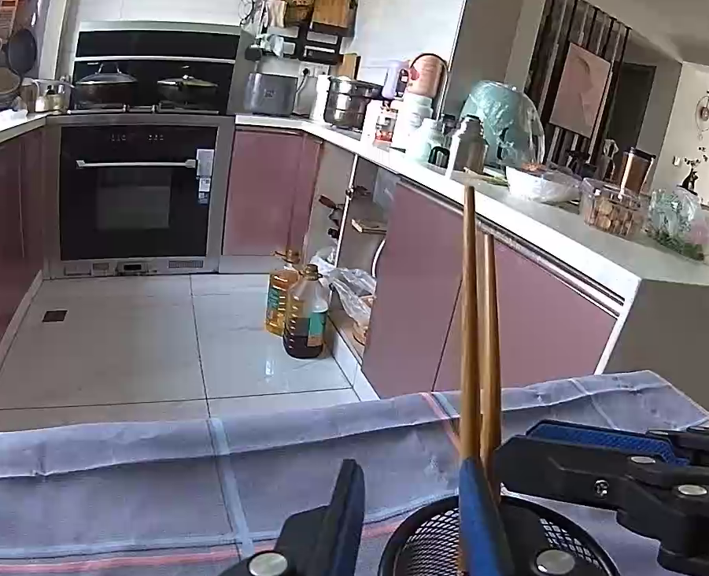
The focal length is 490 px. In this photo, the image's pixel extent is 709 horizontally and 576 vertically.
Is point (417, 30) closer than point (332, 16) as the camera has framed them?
Yes

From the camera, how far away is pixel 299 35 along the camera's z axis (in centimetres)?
250.4

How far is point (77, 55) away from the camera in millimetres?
2041

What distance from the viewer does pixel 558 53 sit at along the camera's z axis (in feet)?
10.240

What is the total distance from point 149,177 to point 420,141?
51.93 inches

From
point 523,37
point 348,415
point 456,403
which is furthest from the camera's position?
point 523,37

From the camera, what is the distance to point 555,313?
2.511 feet

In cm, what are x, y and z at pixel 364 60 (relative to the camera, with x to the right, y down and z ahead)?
(2.7, -123.7, 242.5)

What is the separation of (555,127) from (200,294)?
2.814 meters

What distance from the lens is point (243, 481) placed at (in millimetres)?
271

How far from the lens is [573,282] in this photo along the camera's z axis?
729 mm

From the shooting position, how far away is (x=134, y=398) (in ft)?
4.688

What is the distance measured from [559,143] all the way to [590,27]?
3.446 feet

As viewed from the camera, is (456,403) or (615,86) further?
(615,86)

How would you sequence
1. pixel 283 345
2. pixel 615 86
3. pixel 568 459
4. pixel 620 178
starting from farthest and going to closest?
pixel 615 86 > pixel 283 345 > pixel 620 178 > pixel 568 459

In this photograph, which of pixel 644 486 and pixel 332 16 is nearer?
pixel 644 486

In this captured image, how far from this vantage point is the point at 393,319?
1.378 metres

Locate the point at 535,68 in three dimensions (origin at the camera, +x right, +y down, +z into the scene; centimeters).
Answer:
(126.9, -165.7, 314.3)

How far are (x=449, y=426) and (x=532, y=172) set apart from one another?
0.874 m

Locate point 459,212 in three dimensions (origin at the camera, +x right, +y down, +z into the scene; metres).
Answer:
(0.231, -0.172, 1.055)

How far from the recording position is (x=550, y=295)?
77.6cm

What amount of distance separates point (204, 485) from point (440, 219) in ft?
3.177

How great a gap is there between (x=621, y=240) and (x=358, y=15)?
7.579 feet
